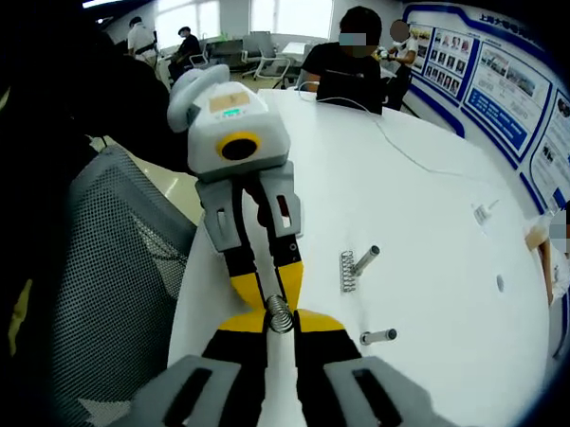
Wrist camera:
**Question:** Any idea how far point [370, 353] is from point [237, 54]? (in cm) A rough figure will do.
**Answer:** About 449 centimeters

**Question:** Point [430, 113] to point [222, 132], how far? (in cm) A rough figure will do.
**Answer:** About 359 centimeters

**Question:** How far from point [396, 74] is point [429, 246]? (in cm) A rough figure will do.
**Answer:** About 226 centimeters

